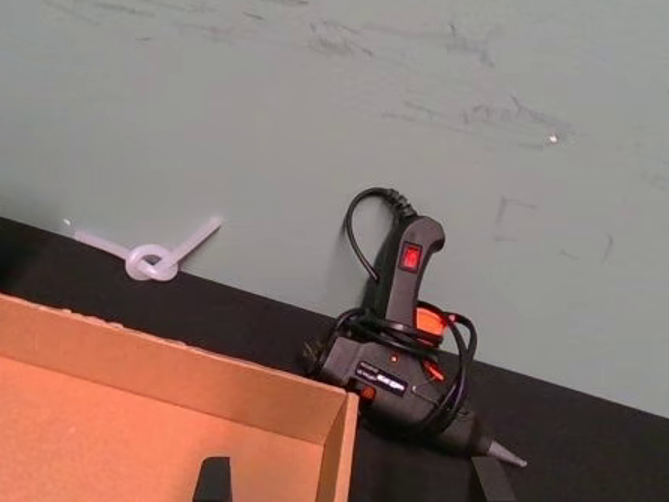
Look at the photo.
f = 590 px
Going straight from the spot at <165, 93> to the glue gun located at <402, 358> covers 187 mm.
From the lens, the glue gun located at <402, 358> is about 298 mm away.
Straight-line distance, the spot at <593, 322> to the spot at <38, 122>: 343 mm.
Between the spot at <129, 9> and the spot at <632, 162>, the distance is 260 mm.
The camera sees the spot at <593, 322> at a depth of 344 mm.
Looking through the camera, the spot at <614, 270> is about 326 mm away.
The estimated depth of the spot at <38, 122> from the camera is 343 mm.
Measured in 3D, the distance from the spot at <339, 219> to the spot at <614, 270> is 154 mm.
